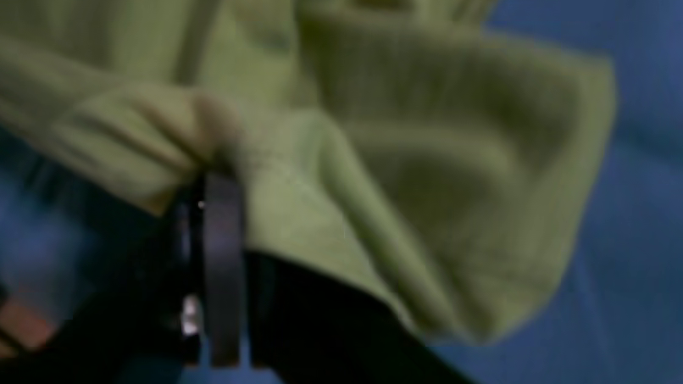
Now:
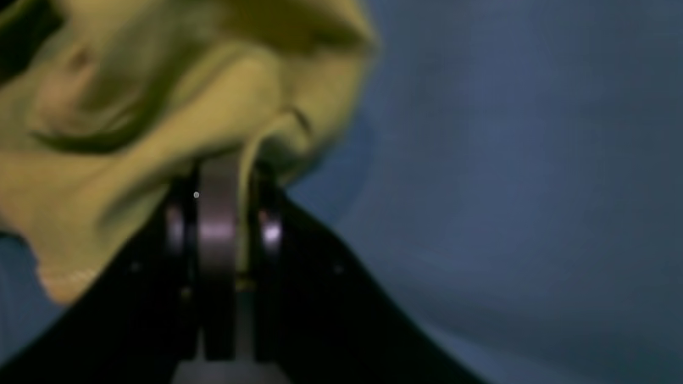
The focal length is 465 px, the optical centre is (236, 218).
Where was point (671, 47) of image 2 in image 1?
out of view
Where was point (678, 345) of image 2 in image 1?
out of view
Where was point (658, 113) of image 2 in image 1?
out of view
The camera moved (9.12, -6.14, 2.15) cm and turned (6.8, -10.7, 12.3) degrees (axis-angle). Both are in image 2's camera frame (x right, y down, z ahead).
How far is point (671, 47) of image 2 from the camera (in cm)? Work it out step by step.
Same point in image 1: out of view, so can't triangulate
Estimated depth ≈ 8.1 cm
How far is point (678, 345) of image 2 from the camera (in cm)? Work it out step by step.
Same point in image 1: out of view, so can't triangulate
Estimated depth ≈ 7.7 cm
